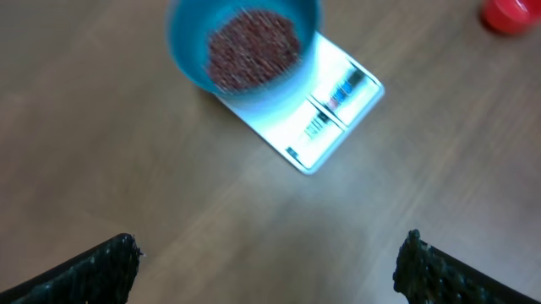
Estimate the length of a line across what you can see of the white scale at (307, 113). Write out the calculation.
Actual size ≈ 15.2 cm
Edge pixels: (265, 139), (342, 51)
Size in pixels = √((342 - 265)² + (139 - 51)²) = 117 px
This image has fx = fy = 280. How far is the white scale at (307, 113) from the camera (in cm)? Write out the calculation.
Depth = focal length × actual size / size in pixels = 280 × 15.2 / 117 = 36.4 cm
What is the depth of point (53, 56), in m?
0.449
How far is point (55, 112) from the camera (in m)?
0.428
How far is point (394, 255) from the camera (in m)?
0.324
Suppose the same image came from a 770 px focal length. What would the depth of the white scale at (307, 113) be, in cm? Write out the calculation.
Depth = focal length × actual size / size in pixels = 770 × 15.2 / 117 = 100.0 cm
